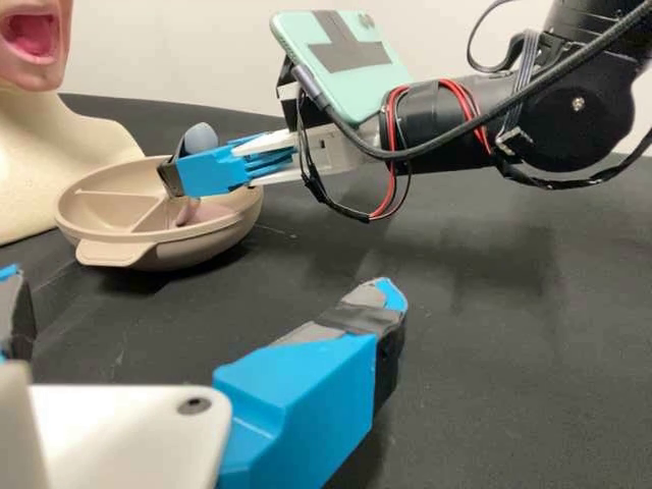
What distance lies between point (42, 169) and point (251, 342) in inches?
11.90

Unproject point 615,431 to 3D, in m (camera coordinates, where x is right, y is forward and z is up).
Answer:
(0.157, 0.243, -0.101)

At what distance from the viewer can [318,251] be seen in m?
0.390

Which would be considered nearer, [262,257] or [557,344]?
[557,344]

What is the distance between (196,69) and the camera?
716 mm

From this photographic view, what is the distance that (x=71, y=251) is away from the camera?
39.9cm

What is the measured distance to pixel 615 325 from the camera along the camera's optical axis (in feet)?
1.013

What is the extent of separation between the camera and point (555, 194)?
464mm

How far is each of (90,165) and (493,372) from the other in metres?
0.436

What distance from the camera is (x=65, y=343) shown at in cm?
30.2

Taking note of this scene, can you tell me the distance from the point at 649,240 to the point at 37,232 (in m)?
0.558

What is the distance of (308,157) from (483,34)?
0.403m

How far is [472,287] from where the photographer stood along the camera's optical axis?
0.344 m

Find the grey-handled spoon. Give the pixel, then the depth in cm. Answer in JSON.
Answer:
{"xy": [199, 138], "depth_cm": 35.6}

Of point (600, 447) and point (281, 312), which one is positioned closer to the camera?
point (600, 447)

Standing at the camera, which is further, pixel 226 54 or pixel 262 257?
pixel 226 54

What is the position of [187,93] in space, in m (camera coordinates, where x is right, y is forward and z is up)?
(-0.228, 0.739, 0.251)

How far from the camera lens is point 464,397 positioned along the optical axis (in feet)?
0.864
